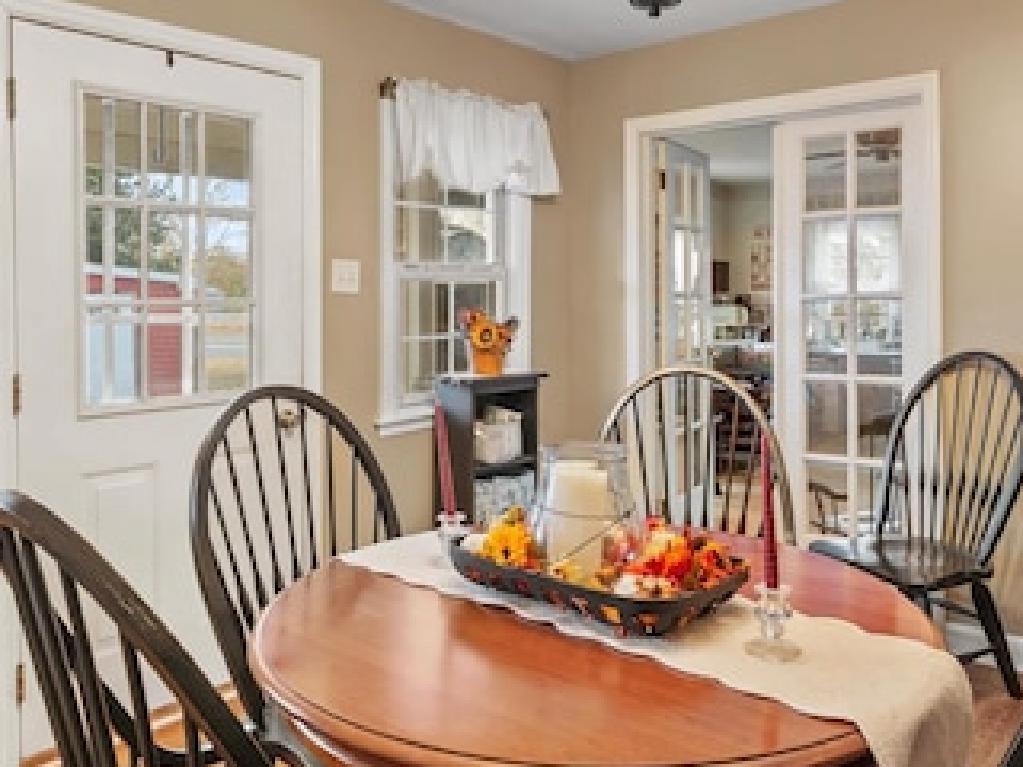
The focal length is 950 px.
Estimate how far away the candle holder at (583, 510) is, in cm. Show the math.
Edges: (583, 443), (583, 579)
Actual size ~ 22.5 cm
Apparent size = 579 - 443 = 136 px
Distance from the camera = focal length * actual size / apparent size = 950 * 22.5 / 136 = 157.2 cm
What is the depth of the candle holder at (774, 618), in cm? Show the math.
Edges: (777, 587), (777, 660)
Actual size ~ 10.5 cm
Apparent size = 660 - 587 = 73 px
Distance from the camera = focal length * actual size / apparent size = 950 * 10.5 / 73 = 136.6 cm
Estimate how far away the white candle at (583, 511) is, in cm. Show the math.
Edges: (563, 458), (563, 561)
Actual size ~ 16.9 cm
Apparent size = 561 - 458 = 103 px
Distance from the camera = focal length * actual size / apparent size = 950 * 16.9 / 103 = 155.9 cm
